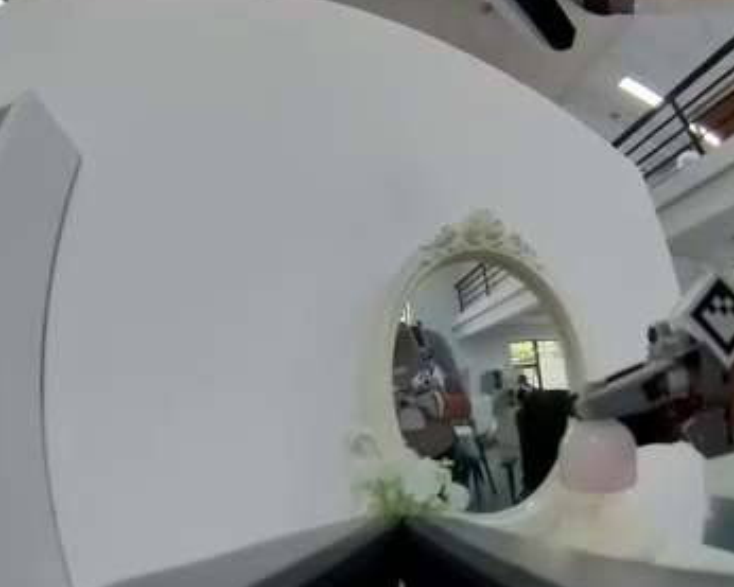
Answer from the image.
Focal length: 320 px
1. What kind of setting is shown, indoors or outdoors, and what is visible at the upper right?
It is an indoor space with a black-railed upper level at the upper right.
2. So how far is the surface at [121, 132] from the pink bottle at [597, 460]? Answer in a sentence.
Measured in 3D, the distance from the surface at [121, 132] to the pink bottle at [597, 460] is 119.3 centimeters.
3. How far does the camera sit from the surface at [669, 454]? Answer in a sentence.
The depth at the surface at [669, 454] is 64.4 centimeters.
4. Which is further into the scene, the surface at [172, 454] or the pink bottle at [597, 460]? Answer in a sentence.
Of the pair the surface at [172, 454] and the pink bottle at [597, 460], the one farther out is the surface at [172, 454].
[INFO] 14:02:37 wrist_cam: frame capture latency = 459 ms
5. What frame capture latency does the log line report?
The log line reports a frame capture latency of 459 ms.
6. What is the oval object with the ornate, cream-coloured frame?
It is a mirror.
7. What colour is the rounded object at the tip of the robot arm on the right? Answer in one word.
Pink
